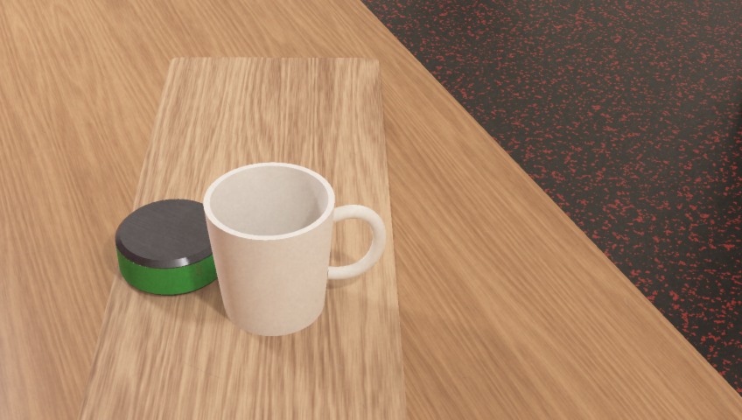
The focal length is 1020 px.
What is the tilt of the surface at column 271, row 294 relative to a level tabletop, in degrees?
85
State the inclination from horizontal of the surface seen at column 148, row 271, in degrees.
89
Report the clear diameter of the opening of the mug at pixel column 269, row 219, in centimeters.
8
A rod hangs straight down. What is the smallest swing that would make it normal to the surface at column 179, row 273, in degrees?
90
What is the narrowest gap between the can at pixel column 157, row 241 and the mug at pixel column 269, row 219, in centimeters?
1
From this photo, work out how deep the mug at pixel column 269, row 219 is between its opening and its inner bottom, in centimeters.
9
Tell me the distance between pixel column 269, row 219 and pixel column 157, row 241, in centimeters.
9
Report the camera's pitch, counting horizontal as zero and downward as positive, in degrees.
37
